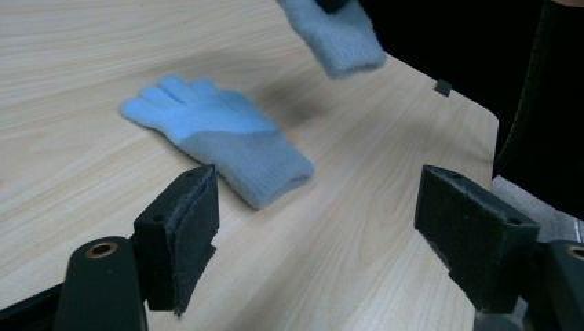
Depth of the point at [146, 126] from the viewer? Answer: ~199 mm.
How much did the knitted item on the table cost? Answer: The photo doesn't show what it cost, so I can't tell.
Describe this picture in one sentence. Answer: A blue and grey knitted glove lies on a pale wood-grain table, with a similar piece of knitwear raised above it and dark gripper jaws in the foreground.
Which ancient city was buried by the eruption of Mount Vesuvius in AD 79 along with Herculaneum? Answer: Pompeii was buried by that eruption along with Herculaneum.
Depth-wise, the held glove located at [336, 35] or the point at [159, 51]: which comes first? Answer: The held glove located at [336, 35].
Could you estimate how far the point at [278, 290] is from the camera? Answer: ~149 mm.
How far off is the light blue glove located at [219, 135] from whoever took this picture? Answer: ~193 mm.
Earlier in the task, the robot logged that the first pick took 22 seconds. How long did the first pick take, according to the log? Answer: The first pick took 22 seconds.
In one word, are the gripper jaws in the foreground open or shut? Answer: Open
